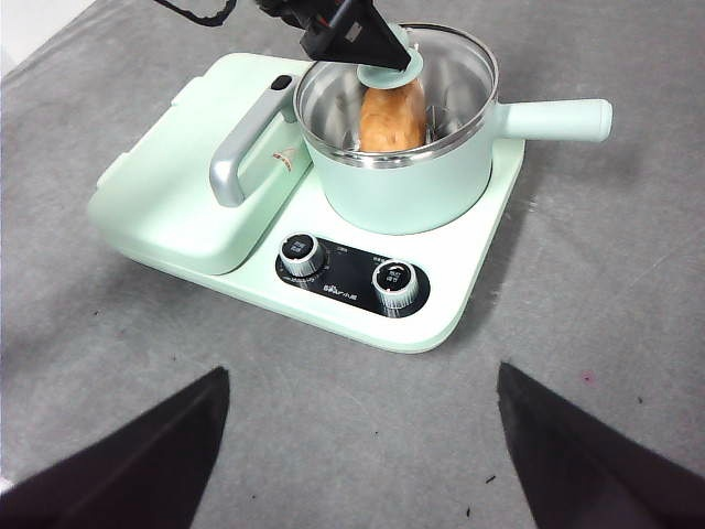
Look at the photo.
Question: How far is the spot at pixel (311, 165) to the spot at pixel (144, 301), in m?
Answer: 0.213 metres

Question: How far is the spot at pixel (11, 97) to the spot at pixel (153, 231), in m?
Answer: 0.554 metres

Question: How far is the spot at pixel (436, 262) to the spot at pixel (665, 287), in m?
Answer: 0.189 metres

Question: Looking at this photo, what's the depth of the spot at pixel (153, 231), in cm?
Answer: 42.4 centimetres

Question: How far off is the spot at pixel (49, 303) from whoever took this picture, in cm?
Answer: 51.6 centimetres

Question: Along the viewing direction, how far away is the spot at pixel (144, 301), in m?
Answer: 0.495 metres

